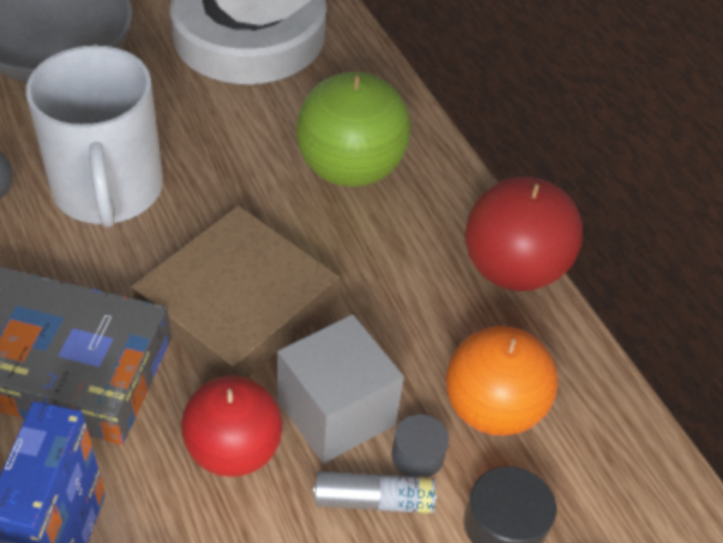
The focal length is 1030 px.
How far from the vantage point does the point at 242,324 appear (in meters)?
0.660

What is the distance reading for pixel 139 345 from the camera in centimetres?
63.2

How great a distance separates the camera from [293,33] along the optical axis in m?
0.841

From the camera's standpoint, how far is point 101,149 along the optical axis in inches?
26.79

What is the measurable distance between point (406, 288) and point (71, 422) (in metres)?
0.278

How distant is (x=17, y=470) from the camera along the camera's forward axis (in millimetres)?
504

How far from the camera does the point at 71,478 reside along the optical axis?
0.530 metres

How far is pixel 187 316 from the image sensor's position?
66.1cm

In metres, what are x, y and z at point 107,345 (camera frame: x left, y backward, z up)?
(0.159, -0.631, -0.046)

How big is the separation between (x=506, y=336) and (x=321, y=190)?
0.715 ft

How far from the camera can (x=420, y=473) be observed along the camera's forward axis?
2.034 ft

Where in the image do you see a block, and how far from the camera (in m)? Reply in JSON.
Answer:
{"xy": [338, 387], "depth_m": 0.599}

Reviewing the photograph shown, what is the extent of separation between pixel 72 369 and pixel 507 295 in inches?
11.84

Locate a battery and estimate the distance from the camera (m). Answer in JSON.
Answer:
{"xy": [374, 492], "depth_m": 0.594}

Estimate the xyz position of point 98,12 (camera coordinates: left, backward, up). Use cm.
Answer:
(22.4, -88.2, 21.9)
